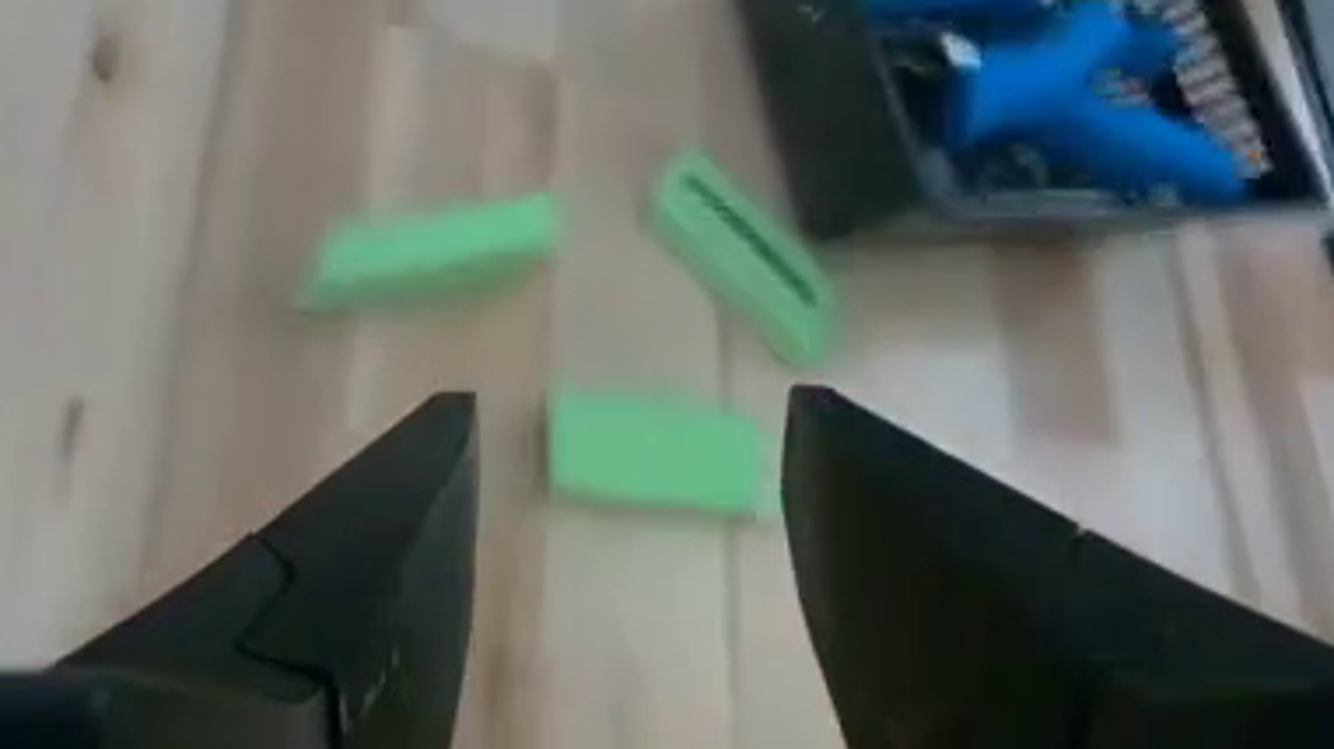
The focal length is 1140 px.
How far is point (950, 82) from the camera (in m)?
0.266
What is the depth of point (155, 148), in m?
0.230
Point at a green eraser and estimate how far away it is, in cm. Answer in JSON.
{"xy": [442, 253], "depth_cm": 23.9}
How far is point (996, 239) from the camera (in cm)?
32.1
